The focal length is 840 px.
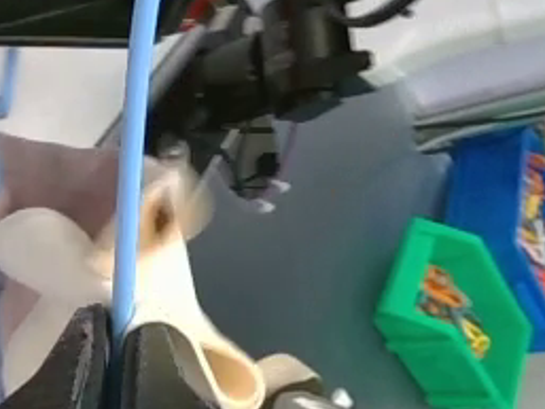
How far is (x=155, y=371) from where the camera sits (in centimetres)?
10.9

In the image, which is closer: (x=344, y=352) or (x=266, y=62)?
(x=266, y=62)

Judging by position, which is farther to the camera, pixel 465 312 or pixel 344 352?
pixel 465 312

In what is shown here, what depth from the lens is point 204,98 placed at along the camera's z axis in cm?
63.2

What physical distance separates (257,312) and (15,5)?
50.0 cm

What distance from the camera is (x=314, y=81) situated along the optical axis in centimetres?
55.8

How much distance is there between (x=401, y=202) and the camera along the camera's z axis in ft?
2.931

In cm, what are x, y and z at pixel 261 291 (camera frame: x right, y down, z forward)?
(-1.0, 7.1, 68.1)

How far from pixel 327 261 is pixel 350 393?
4.71 inches

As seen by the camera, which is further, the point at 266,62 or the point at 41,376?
the point at 266,62

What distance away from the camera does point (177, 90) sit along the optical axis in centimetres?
62.6

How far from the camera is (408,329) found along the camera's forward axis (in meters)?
0.787

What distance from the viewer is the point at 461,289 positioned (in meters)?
0.876

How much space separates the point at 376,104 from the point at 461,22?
357 millimetres

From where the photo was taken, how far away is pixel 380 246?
84.3 cm

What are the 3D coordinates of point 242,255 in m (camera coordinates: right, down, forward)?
(-0.025, 0.041, 0.668)

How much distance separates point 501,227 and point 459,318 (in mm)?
106

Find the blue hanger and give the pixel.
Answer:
(145, 24)
